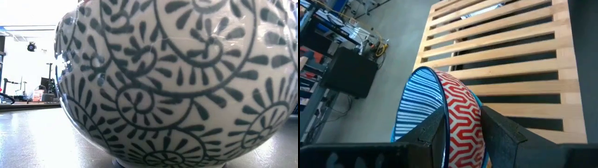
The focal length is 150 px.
1. The small bowl at (458, 112) is how far from the camera in inches? Tell me briefly.
The depth is 4 inches.
